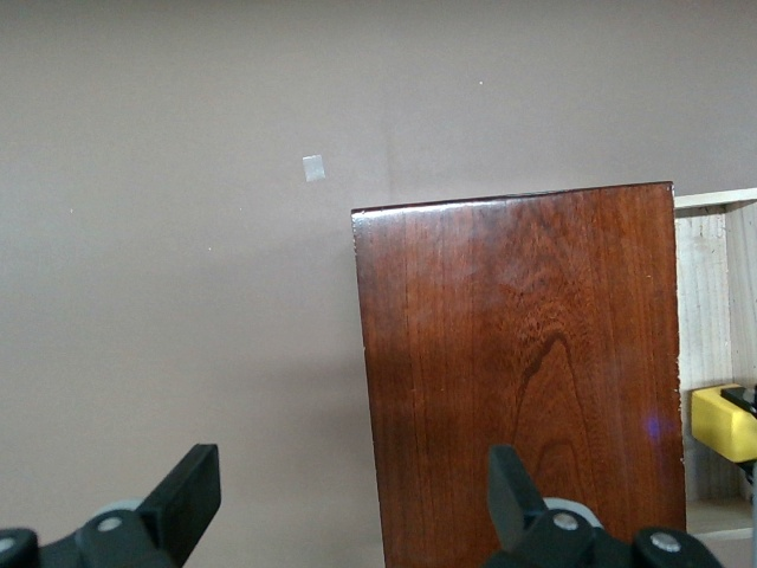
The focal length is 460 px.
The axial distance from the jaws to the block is 0.250 metres.
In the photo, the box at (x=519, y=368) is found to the right of the gripper.
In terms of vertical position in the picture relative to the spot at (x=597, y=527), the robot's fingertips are further up.
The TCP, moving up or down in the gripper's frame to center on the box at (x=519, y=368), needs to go 0.021 metres down.
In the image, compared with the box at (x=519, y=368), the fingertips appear lower.
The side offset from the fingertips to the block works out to 0.326 metres to the right.
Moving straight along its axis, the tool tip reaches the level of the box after 0.207 metres.
